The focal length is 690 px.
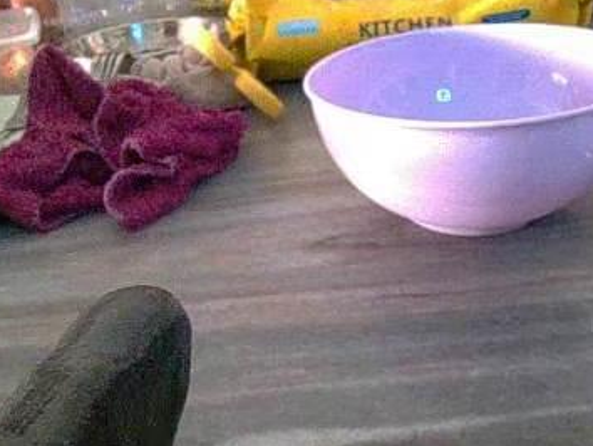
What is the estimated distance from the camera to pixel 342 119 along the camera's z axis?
0.833 ft

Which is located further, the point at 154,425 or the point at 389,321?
the point at 389,321

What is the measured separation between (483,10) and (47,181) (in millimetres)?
296

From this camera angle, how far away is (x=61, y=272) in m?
0.316

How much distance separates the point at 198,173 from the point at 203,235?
54 millimetres

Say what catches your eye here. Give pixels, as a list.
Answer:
- lilac bowl [474, 118]

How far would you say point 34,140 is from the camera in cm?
38.2

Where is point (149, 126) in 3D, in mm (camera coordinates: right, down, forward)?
(-74, -48, 364)

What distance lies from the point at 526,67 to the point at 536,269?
113 mm

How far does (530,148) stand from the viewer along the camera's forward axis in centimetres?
23.0

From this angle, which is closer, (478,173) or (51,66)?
(478,173)

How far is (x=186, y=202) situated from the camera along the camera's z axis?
0.363m

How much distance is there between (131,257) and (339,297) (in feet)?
0.351

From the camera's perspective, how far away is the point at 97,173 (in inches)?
14.87

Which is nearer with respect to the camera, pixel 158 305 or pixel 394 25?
pixel 158 305

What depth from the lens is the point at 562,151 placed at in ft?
0.769

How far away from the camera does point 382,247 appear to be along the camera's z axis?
0.959 feet

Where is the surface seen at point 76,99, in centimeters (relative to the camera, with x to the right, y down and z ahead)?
(-12.0, -6.7, 40.0)
